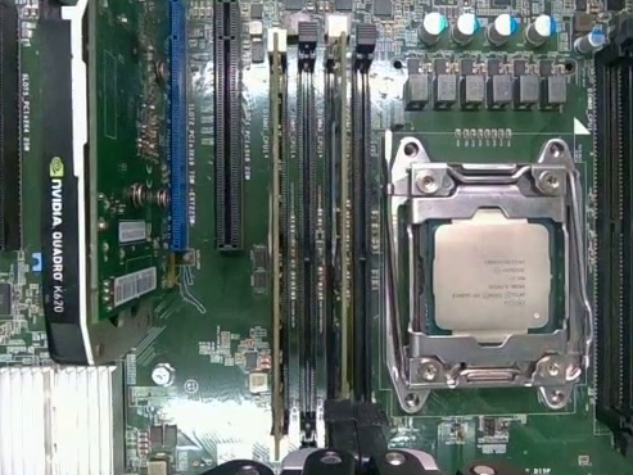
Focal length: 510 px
> I need to know which is nearer the camera, the black expansion card at (63, 170) or the processor lid at (493, 279).
the black expansion card
> What's the minimum gripper opening that fits around the processor lid at (493, 279)? (Unit: cm) Round it.
4 centimetres
